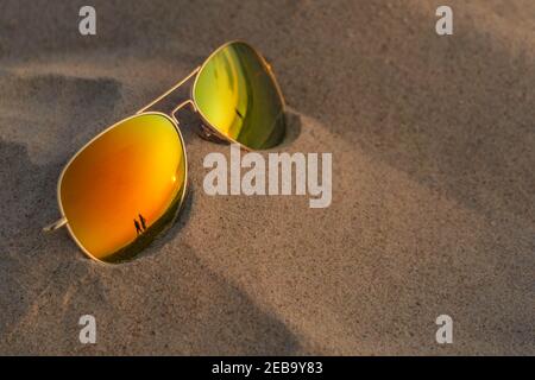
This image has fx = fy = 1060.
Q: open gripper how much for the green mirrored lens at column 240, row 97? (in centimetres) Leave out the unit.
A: 4.9
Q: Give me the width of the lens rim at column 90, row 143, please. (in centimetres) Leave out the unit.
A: 6.2
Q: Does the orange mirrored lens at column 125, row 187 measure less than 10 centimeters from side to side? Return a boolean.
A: True
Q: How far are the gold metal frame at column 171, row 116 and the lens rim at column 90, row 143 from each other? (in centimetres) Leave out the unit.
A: 4.6
